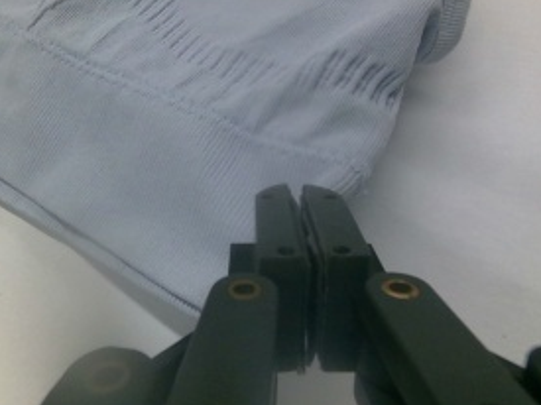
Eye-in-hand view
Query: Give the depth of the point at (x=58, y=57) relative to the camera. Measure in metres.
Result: 0.18 m
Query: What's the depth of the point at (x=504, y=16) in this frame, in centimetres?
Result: 20 cm
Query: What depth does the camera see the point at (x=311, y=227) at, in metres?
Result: 0.09 m
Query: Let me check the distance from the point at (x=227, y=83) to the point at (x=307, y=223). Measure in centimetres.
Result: 9 cm
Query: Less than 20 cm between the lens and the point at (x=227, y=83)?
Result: Yep
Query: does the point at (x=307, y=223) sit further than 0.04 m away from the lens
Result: Yep
